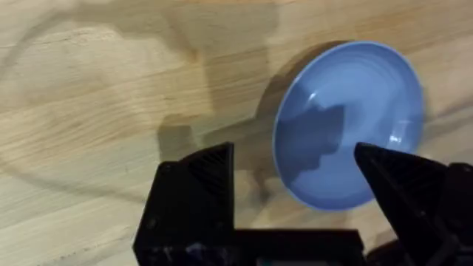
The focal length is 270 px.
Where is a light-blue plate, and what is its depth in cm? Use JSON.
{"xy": [352, 103], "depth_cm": 29.0}
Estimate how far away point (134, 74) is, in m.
0.227
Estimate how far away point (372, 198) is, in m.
0.309
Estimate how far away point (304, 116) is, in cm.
27.8
